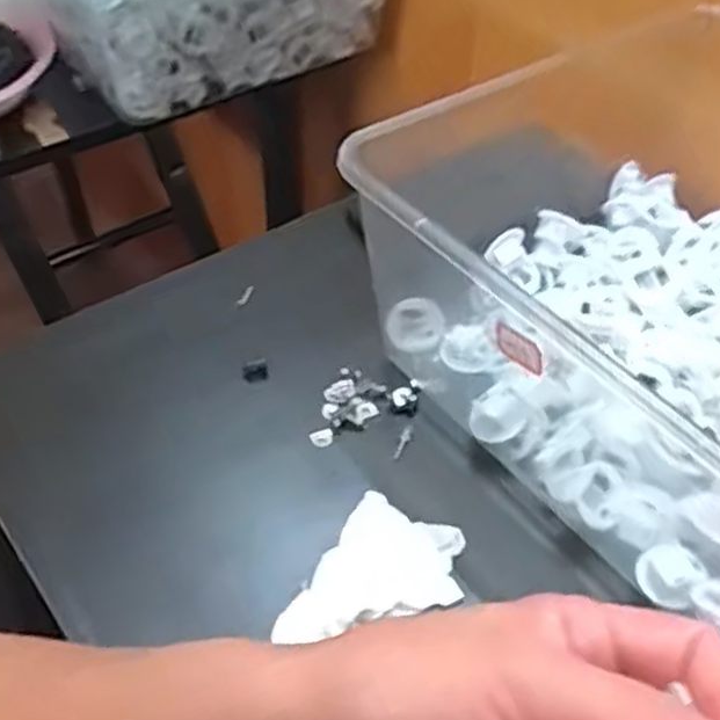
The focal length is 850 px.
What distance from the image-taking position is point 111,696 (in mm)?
244

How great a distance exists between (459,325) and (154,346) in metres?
0.190

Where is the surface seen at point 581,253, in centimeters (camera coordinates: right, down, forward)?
(14.0, -6.7, 53.3)

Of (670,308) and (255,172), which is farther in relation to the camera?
(255,172)

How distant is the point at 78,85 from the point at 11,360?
1.015 feet

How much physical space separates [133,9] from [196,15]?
49 mm

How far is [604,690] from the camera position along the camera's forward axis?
0.637 ft

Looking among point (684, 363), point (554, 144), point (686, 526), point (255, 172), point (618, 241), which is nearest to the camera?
point (686, 526)

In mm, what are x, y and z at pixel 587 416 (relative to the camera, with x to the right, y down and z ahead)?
(125, 31, 459)

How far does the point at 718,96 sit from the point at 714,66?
0.080 feet

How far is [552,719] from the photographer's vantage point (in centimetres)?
19.3

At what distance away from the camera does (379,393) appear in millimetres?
495

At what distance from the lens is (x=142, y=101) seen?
0.680 meters

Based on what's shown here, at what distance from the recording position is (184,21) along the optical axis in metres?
0.637

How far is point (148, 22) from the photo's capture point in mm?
625

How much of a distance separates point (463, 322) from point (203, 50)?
0.332 metres

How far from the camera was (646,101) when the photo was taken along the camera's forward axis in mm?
598

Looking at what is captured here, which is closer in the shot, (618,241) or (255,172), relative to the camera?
(618,241)

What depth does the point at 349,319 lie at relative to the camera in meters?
0.529

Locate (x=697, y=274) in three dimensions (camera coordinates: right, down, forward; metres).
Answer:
(0.207, -0.052, 0.515)

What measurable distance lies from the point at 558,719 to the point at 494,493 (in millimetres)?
282

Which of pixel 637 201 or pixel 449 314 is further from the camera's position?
pixel 637 201

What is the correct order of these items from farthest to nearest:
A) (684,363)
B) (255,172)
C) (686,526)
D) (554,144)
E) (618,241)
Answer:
(255,172) > (554,144) > (618,241) > (684,363) > (686,526)
